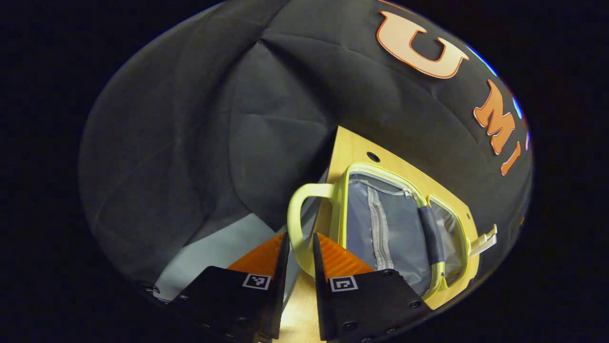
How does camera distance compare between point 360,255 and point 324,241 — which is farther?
point 360,255

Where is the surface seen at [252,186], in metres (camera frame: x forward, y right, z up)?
(0.686, -0.240, -0.063)

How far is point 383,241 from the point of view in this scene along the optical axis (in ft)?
0.650

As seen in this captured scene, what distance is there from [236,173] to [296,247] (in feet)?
1.797

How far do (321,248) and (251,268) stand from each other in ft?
0.192

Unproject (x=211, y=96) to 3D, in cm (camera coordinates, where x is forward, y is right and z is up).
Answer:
(33.2, -27.2, 25.9)

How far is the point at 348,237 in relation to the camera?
190 mm

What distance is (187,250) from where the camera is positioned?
64.6 centimetres

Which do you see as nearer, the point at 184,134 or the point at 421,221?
the point at 421,221

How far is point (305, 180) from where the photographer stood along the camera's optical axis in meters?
0.794

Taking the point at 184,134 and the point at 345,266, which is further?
the point at 184,134

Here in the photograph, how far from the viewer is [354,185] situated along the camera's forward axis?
28.0 cm

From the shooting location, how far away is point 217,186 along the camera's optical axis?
1.933 ft

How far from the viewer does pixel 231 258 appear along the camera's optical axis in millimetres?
739

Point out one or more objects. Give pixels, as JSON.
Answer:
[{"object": "pale yellow loop handle", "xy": [299, 224]}]

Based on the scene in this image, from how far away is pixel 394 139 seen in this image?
540 millimetres

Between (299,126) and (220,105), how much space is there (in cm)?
30.6

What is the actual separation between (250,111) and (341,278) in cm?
53.3
